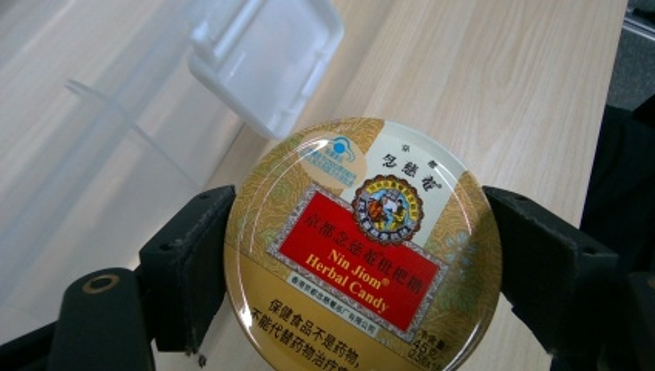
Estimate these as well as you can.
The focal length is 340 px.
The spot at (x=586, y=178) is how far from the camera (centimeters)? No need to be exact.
~21 centimetres.
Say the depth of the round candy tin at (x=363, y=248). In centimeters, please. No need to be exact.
~8 centimetres.
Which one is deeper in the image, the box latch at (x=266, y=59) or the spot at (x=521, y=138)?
The spot at (x=521, y=138).
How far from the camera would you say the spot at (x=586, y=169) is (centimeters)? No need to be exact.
~21 centimetres.
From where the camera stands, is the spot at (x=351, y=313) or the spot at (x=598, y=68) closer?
The spot at (x=351, y=313).
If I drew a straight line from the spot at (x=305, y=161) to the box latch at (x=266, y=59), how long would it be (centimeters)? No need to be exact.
~7 centimetres.
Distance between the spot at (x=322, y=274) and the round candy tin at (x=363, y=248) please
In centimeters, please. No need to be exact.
~1 centimetre.
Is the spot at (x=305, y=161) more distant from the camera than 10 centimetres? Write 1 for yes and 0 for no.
0
